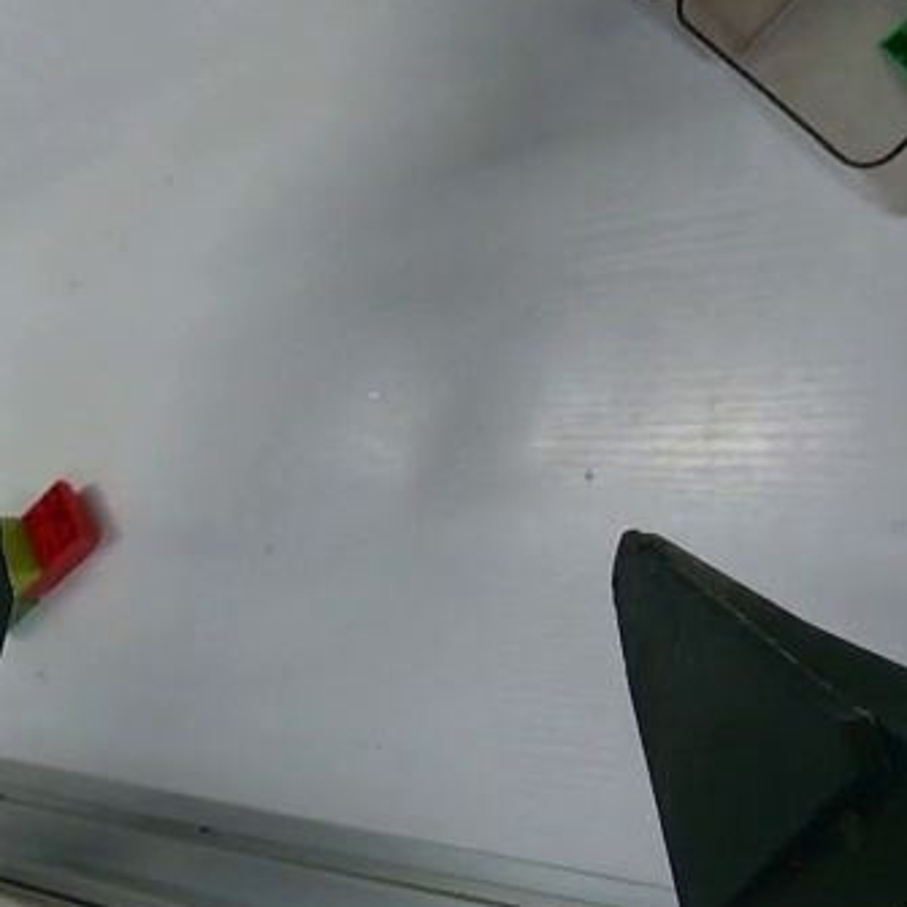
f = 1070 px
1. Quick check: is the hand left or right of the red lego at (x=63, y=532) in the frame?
Right.
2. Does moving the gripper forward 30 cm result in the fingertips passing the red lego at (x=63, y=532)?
Yes.
